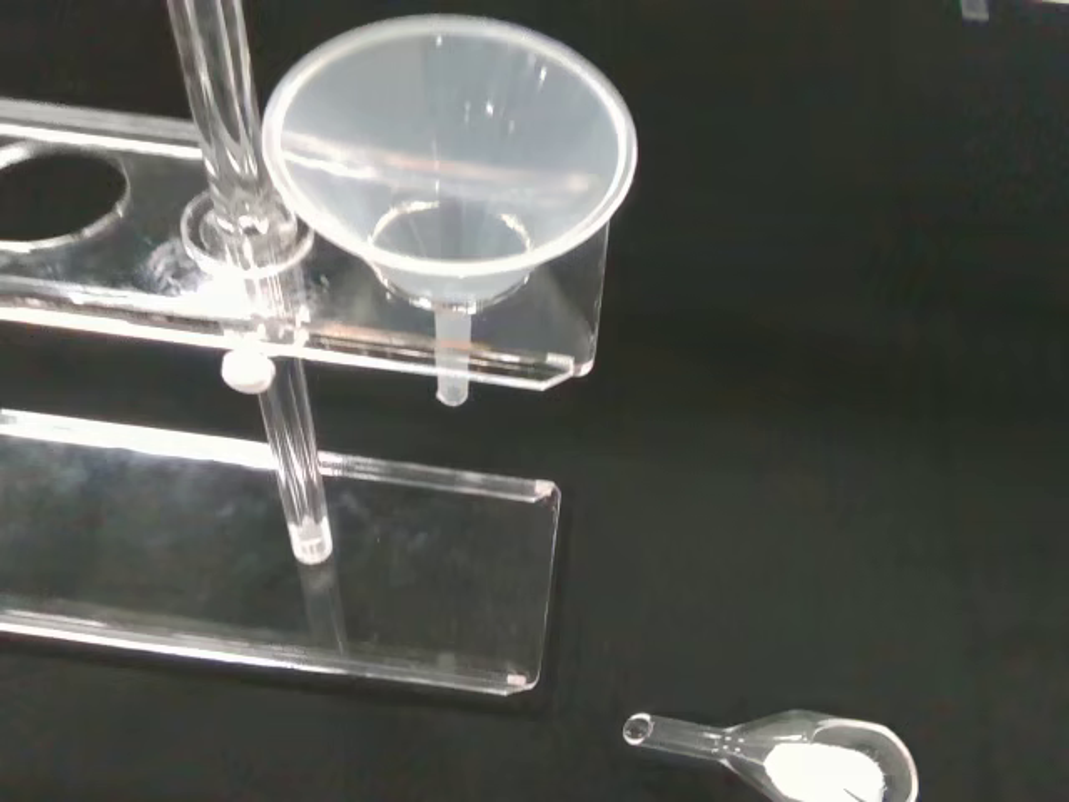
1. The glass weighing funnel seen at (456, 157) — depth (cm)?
28.5
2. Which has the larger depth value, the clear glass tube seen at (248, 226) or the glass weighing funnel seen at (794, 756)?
glass weighing funnel
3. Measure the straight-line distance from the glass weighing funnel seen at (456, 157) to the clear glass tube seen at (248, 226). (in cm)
6.0
